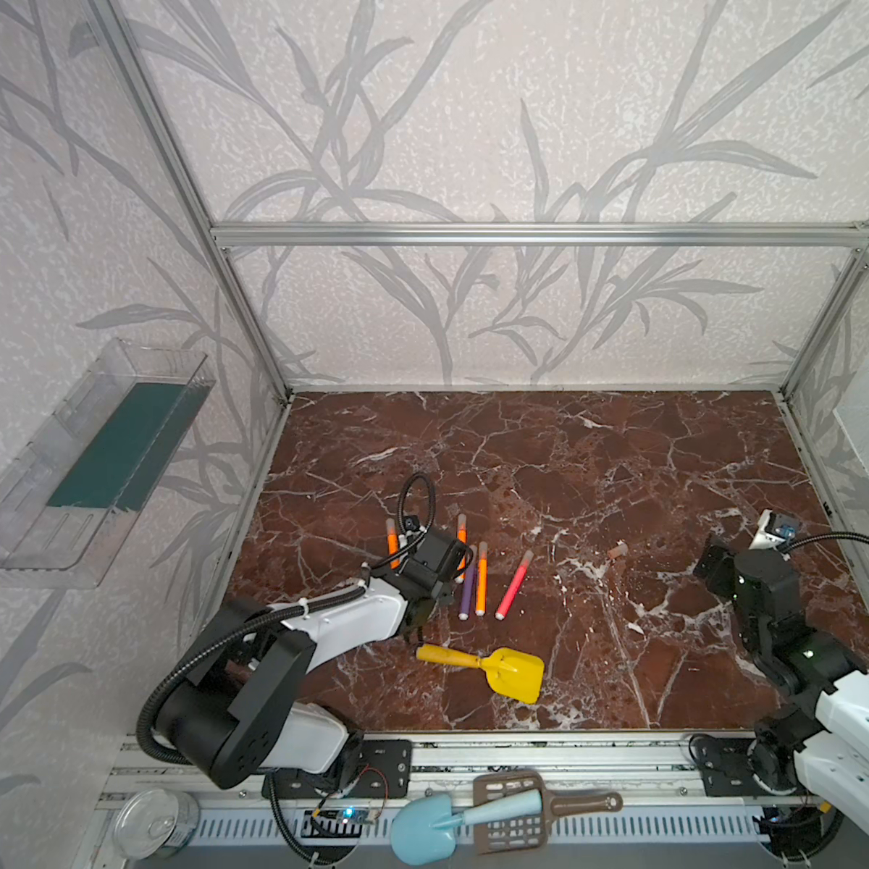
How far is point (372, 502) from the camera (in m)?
1.051
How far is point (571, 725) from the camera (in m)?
0.791
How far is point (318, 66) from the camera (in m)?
0.786
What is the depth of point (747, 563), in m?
0.639
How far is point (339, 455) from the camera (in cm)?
112.3
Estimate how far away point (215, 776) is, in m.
0.418
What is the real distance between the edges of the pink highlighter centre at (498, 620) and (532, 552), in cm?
13.4
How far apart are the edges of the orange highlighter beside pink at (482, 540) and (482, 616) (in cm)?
13.5
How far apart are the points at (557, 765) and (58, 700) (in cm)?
65.9
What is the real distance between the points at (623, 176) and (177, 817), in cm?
113.3
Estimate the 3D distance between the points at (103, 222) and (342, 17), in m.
0.438
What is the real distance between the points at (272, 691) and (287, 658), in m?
0.026
